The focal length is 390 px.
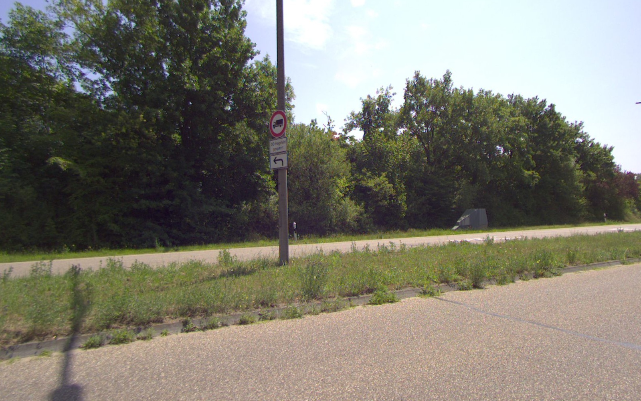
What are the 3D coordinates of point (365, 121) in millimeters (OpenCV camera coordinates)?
(3769, -6323, 33131)

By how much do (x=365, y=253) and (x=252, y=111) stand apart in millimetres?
13265

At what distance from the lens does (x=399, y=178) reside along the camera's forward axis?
30.4m

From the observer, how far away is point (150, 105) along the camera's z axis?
1751 cm

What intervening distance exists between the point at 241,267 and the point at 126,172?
599 inches

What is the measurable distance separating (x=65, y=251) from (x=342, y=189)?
1847 centimetres

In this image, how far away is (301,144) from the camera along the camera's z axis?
86.4ft

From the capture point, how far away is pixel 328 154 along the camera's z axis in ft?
89.3

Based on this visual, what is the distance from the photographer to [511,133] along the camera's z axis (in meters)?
35.7

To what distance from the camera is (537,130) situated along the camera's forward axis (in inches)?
1688

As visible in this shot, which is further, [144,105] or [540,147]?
[540,147]

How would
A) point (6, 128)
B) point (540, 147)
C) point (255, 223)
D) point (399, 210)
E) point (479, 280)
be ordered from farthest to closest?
point (540, 147)
point (399, 210)
point (255, 223)
point (6, 128)
point (479, 280)

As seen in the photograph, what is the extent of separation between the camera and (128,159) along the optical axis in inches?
672

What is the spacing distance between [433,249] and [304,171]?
14.3 metres

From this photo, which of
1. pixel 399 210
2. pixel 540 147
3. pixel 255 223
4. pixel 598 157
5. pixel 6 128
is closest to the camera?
pixel 6 128

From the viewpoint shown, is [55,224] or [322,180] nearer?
[55,224]

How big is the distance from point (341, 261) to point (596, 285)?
489cm

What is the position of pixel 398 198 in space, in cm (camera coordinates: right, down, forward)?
(550, -17, 2806)

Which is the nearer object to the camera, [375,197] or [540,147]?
[375,197]

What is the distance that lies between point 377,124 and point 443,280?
26.9 m

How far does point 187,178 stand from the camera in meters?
20.4

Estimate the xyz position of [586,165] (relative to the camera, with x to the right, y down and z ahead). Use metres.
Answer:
(32.50, -4.03, 48.51)

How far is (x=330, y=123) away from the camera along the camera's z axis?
29724 mm
